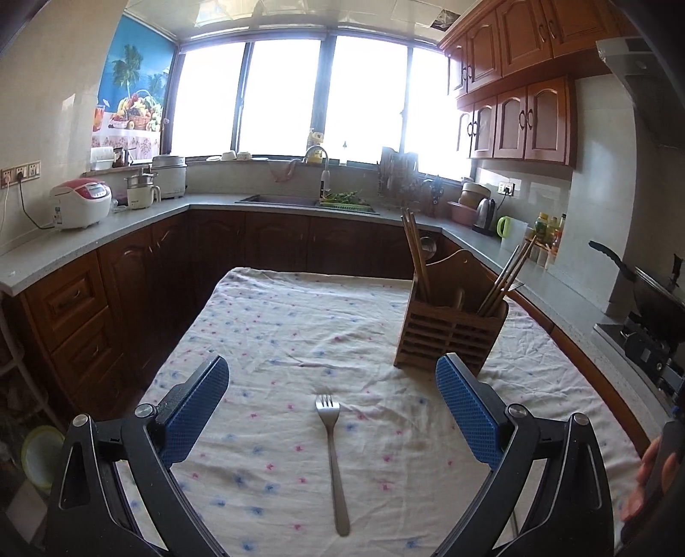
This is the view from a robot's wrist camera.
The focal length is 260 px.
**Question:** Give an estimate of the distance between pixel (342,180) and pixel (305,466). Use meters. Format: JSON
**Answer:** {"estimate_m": 1.774}

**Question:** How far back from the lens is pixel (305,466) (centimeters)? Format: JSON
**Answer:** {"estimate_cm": 22.4}

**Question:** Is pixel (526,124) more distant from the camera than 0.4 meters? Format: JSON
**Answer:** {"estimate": true}

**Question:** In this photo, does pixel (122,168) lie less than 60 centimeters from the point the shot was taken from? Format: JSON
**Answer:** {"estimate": false}

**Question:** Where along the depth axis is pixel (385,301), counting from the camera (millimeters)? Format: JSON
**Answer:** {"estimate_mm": 583}

